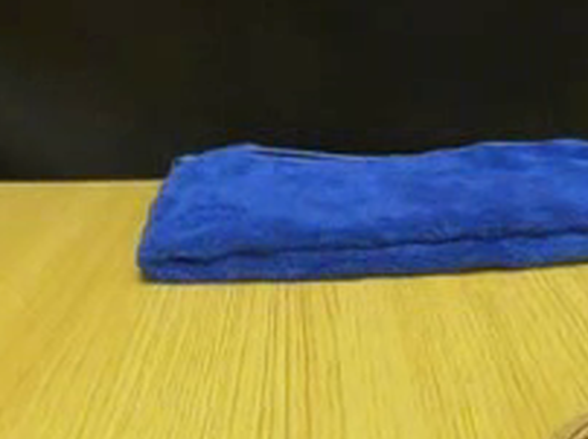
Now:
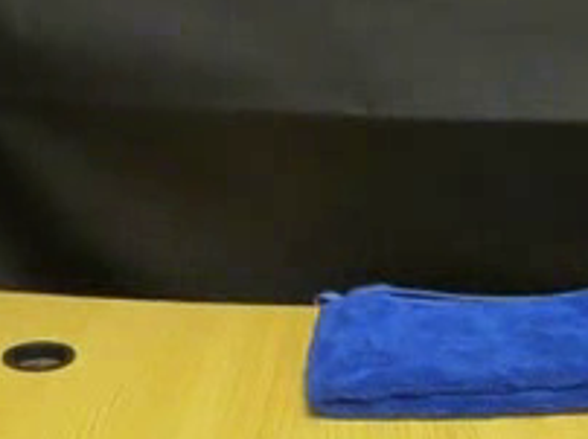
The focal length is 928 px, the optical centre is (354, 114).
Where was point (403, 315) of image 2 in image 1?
[264, 171]
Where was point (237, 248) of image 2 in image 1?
[97, 118]
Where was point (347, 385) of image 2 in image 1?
[184, 241]
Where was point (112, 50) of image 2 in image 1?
out of view
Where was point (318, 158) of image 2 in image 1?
[175, 12]
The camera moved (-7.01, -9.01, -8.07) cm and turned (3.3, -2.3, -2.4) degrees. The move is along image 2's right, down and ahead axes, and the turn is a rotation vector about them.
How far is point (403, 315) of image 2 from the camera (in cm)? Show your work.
Same point in image 1: (264, 171)
Lens distortion: too large to triangulate
Depth ≈ 63.7 cm
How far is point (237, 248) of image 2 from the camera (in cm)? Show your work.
Same point in image 1: (97, 118)
Lens distortion: too large to triangulate
Depth ≈ 76.7 cm
